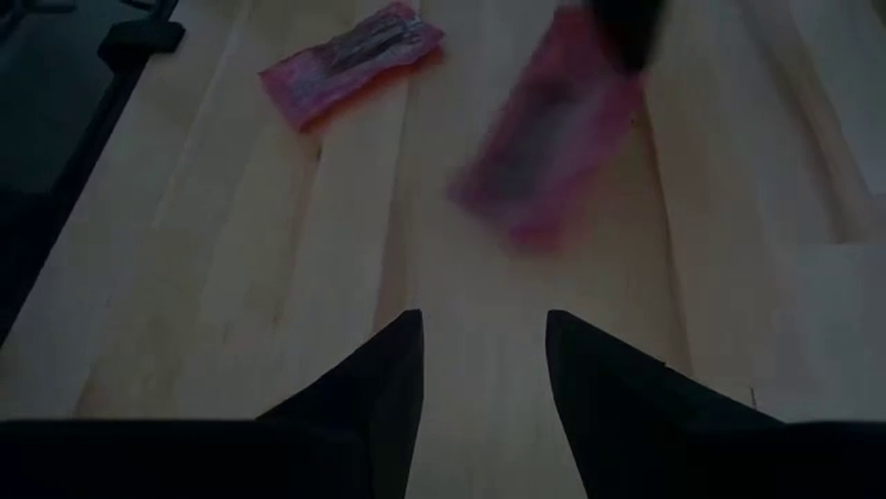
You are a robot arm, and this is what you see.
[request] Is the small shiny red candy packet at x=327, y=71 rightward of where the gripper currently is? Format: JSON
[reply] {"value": false}
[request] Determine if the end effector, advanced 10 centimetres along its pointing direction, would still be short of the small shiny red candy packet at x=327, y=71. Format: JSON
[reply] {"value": true}
